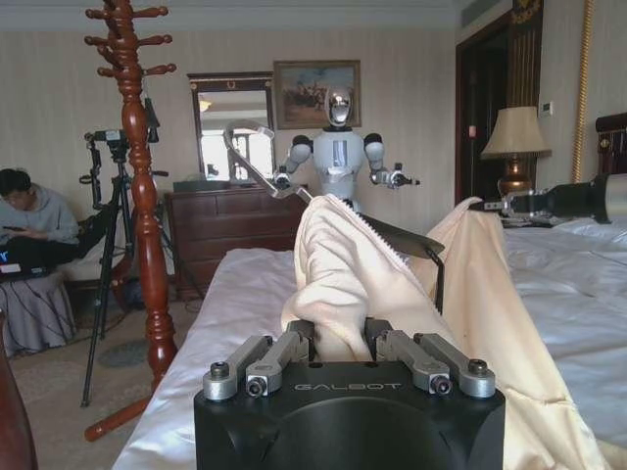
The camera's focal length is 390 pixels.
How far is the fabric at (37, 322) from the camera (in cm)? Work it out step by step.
Physical span ~ 43.2 cm
Edge pixels: (30, 279), (42, 349)
Span in the image = sqrt((42 - 30)**2 + (349 - 279)**2) = 71 px
Distance = focal length * physical span / span in the image = 390 * 43.2 / 71 = 237.3 cm
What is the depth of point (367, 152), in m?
2.18
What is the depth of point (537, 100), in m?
2.67
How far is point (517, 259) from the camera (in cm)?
136.8
